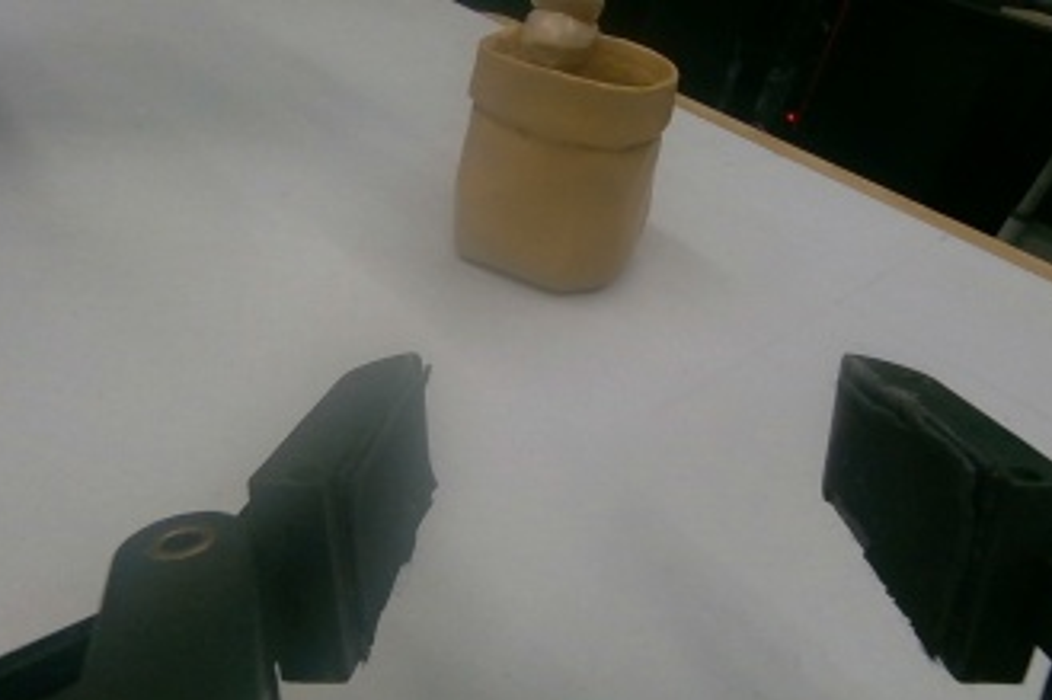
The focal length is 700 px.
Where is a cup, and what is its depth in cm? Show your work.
Pixel: (564, 151)
Opposite edges: (543, 287), (575, 72)
Size in pixels = √((575 - 543)² + (287 - 72)²) = 217 px
Physical size ≈ 7.5 cm
Depth = focal length × physical size / size in pixels = 700 × 7.5 / 217 = 24.2 cm
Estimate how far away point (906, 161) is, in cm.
156.7
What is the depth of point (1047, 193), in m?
1.399
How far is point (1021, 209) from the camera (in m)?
1.416
